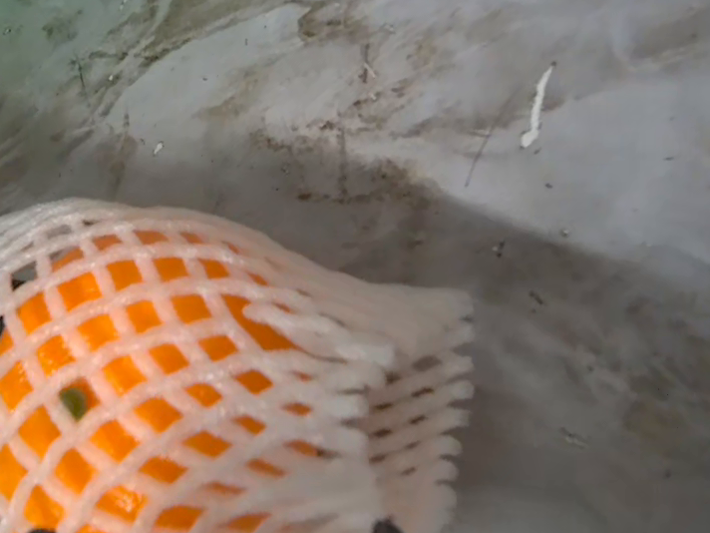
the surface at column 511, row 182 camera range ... 16 cm
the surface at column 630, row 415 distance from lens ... 15 cm
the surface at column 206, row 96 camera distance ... 20 cm
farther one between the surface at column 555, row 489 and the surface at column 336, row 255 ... The surface at column 336, row 255
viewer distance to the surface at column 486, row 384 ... 16 cm
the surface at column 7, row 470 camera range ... 11 cm
